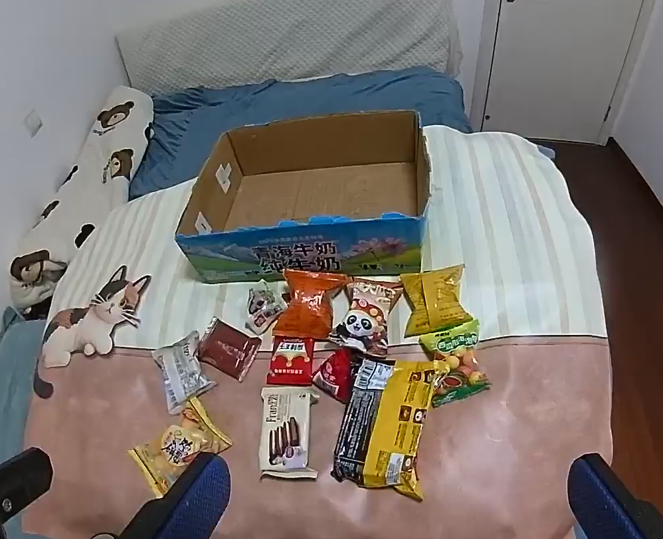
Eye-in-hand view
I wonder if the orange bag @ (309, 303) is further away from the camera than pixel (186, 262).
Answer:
Nope.
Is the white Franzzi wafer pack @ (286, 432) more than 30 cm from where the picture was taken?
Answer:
Yep.
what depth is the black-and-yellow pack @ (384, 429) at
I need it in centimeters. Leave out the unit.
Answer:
44.0
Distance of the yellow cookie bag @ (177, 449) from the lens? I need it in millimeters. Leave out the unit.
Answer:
475
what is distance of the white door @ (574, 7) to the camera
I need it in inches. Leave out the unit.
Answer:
57.9
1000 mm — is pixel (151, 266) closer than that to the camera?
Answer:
Yep.
